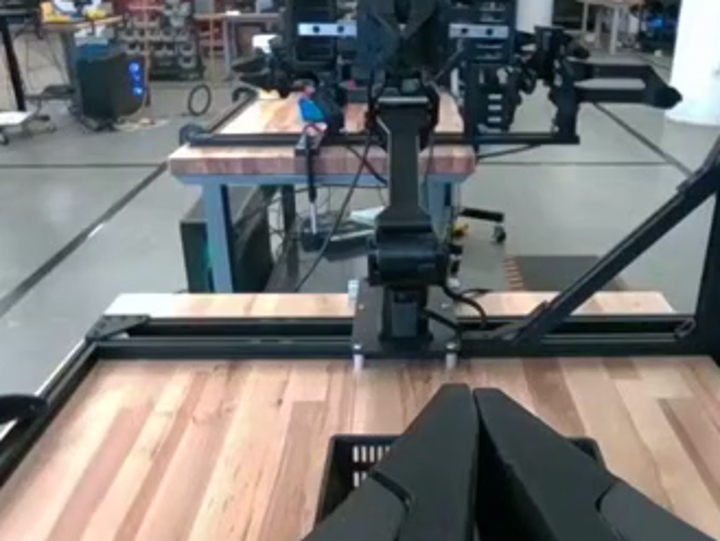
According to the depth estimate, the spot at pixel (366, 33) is 0.6 m from the camera.
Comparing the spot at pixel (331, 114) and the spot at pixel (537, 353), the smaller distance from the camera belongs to the spot at pixel (537, 353).
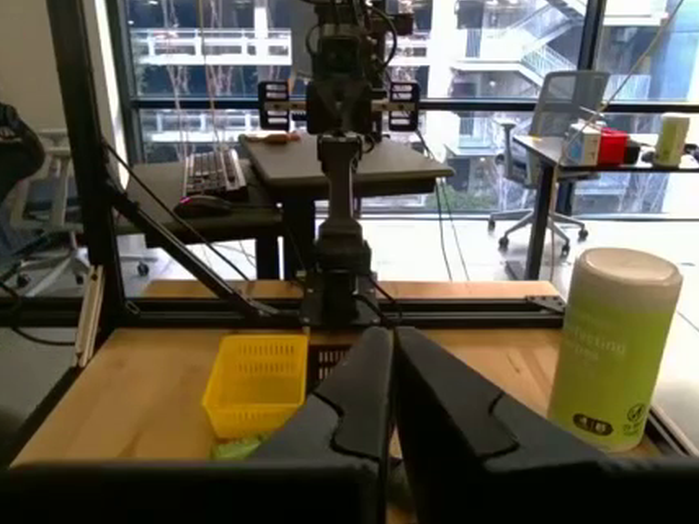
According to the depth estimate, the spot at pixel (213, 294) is 0.9 m from the camera.
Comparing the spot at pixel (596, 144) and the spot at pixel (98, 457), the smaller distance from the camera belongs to the spot at pixel (98, 457).
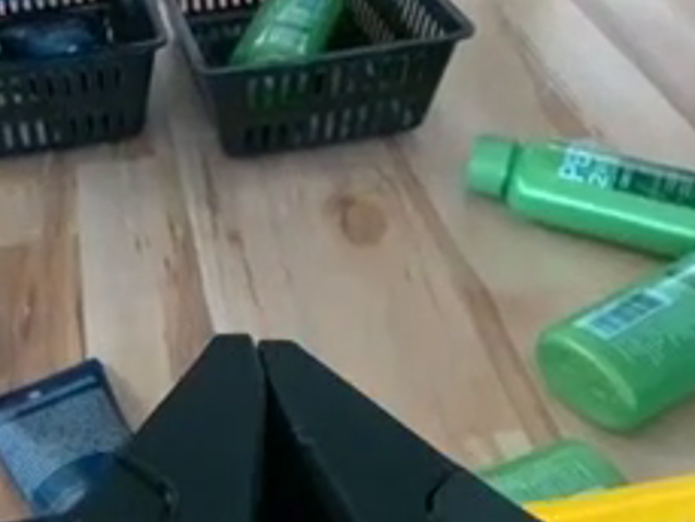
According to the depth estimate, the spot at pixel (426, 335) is 0.3 m from the camera.
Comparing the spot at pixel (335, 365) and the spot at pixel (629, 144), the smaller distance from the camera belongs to the spot at pixel (335, 365).
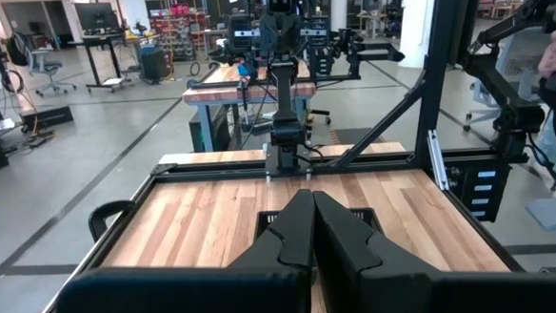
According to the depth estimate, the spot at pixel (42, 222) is 2.1 m from the camera.
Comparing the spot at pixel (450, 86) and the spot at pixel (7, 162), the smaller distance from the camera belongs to the spot at pixel (7, 162).
